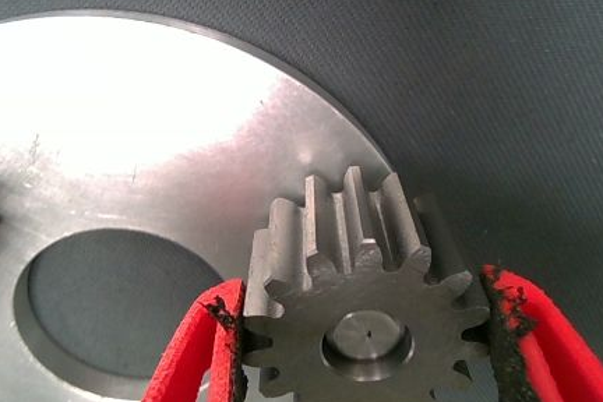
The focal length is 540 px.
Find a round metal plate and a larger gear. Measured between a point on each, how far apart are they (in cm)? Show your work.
Round metal plate: at (155, 124), depth: about 10.2 cm
Larger gear: at (359, 311), depth: about 9.0 cm
Offset across the image: about 5.0 cm
Depth offset = 10.2 - 9.0 = 1.2 cm
Total distance = sqrt(offset across the image^2 + depth offset^2) = sqrt(5.0^2 + 1.2^2) = 5.1 cm
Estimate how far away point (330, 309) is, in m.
0.083
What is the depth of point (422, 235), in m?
0.082
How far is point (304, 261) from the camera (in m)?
0.086
